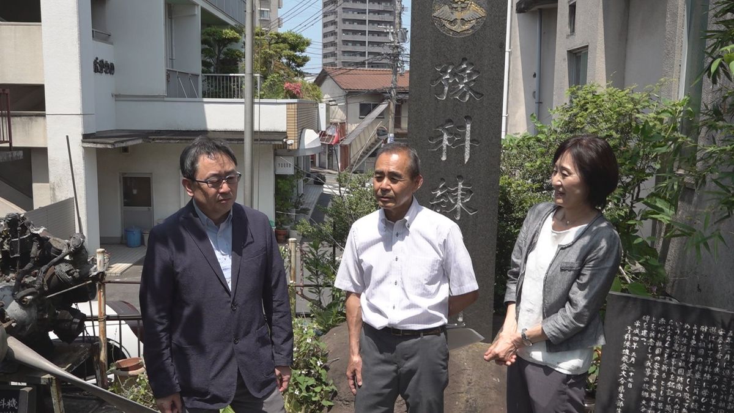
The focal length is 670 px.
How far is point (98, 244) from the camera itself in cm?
1688

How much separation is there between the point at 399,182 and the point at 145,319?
137 centimetres

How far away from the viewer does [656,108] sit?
5.89 metres

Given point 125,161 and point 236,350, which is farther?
point 125,161

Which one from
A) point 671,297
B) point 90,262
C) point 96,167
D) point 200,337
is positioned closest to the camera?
point 200,337

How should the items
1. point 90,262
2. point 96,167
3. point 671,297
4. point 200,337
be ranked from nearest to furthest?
point 200,337 → point 90,262 → point 671,297 → point 96,167

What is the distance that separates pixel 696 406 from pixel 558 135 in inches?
149

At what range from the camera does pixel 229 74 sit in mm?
21156

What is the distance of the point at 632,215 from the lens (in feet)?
19.0

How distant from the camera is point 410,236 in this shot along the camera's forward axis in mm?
3350

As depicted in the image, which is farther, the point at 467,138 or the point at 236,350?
the point at 467,138

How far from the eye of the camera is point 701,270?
5168mm

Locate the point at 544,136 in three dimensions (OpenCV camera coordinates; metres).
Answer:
(1.87, -0.73, 6.99)

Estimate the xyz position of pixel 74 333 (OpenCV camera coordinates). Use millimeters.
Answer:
(-1989, 866, 4531)

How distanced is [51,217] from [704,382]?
14.1 metres

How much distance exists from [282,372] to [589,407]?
2213mm

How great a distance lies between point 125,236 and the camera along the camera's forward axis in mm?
19547

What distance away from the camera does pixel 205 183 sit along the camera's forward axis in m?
3.12

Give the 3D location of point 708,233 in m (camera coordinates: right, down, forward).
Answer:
(2.55, 0.20, 4.97)

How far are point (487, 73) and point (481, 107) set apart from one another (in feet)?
1.02

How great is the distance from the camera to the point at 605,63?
10.4m

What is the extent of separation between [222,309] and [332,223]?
17.0 ft
